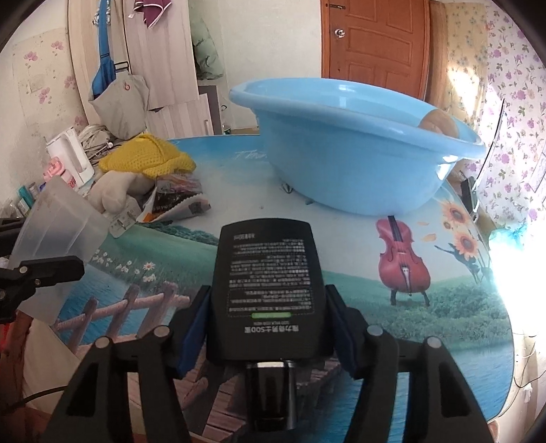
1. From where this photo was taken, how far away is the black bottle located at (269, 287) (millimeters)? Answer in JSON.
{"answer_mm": 102}
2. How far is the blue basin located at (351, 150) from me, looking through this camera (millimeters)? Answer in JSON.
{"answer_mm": 118}
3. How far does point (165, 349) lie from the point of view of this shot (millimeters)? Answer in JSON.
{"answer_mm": 61}
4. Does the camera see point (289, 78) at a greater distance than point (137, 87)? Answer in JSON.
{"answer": false}
